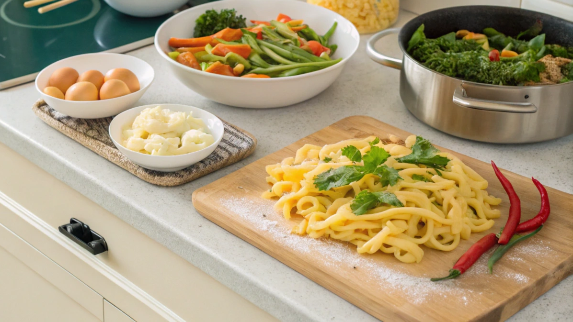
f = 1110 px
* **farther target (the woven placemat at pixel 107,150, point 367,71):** point 367,71
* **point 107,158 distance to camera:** 1.4 m
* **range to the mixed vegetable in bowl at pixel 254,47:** 1.5 m
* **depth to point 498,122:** 1.4 m
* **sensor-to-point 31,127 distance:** 1.4 m
